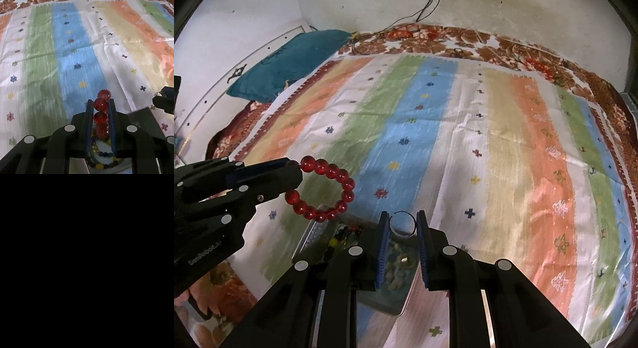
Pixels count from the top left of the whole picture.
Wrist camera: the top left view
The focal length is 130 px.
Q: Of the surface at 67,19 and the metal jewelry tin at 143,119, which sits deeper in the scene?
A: the surface at 67,19
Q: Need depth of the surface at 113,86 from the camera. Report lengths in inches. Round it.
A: 13 in
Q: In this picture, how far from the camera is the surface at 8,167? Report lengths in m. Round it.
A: 0.05 m
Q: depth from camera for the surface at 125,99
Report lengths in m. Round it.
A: 0.30 m
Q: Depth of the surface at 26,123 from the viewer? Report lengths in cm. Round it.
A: 26 cm
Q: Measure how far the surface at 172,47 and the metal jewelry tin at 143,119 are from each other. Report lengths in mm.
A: 374 mm
